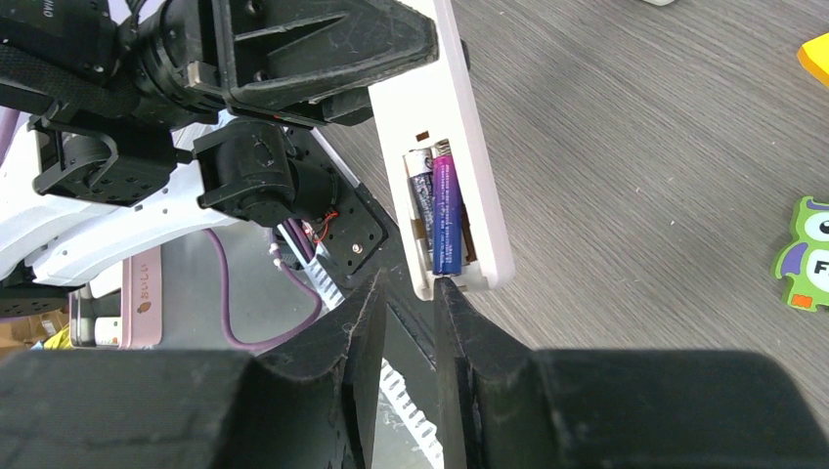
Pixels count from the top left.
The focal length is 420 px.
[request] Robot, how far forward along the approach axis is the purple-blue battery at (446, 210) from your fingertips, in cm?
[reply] In the pointing direction, the distance still to close between the jaws and the purple-blue battery at (446, 210) is 2.0 centimeters.
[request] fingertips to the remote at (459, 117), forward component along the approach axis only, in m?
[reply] The approach-axis offset between the TCP and the remote at (459, 117) is 0.042 meters.
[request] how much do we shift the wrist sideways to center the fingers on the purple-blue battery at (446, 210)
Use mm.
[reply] Measured sideways from the fingers, the position of the purple-blue battery at (446, 210) is 13 millimeters to the right.
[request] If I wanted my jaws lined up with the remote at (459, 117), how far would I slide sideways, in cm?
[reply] To line the gripper up with the remote at (459, 117), it needs to move 1.8 centimeters to the right.
